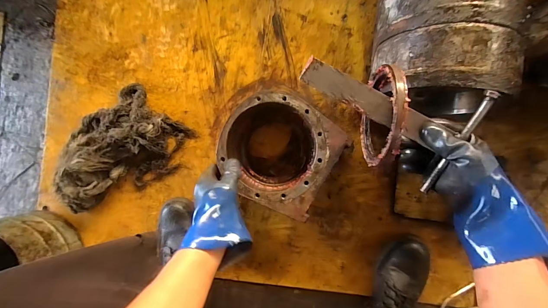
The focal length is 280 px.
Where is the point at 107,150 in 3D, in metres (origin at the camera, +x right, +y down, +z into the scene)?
(-0.371, -0.008, 0.629)

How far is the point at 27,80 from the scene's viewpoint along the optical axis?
2.266 feet

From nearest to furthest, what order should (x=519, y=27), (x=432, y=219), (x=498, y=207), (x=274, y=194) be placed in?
(x=498, y=207) < (x=519, y=27) < (x=274, y=194) < (x=432, y=219)

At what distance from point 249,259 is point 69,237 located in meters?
0.413

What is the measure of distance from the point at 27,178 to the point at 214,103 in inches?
19.03

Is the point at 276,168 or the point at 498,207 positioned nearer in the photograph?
the point at 498,207

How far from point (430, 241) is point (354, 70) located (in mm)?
414

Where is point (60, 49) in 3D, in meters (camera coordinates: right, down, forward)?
(-0.511, -0.251, 0.677)

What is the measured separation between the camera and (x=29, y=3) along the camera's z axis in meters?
0.690

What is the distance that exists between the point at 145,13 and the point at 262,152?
1.423 ft

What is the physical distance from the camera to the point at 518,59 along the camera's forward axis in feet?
1.346

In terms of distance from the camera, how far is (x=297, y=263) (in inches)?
25.26

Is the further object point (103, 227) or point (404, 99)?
point (103, 227)

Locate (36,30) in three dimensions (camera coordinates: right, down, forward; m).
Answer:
(-0.577, -0.300, 0.688)

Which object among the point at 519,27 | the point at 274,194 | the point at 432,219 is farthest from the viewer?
the point at 432,219

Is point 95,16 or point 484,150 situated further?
point 95,16

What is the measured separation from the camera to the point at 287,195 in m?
0.557

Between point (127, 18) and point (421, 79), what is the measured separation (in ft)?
2.170

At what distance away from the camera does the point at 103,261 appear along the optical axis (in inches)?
16.63

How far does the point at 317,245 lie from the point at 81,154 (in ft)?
1.804

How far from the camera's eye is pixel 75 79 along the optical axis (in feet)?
2.218

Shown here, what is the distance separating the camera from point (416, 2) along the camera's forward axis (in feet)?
1.423

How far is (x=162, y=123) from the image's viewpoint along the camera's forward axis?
64.3 centimetres
